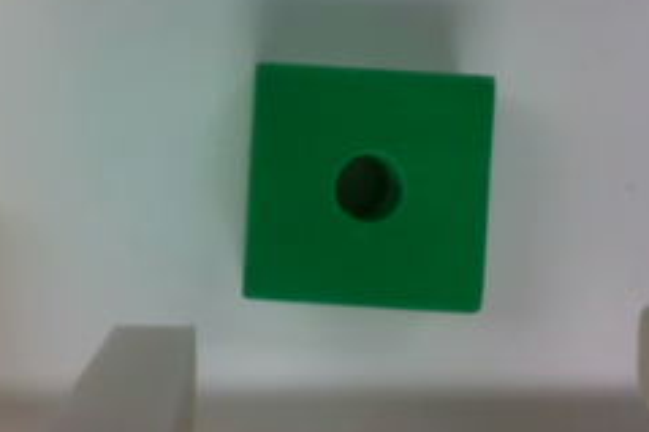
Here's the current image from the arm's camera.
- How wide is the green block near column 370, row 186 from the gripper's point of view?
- Roughly 0.059 m.
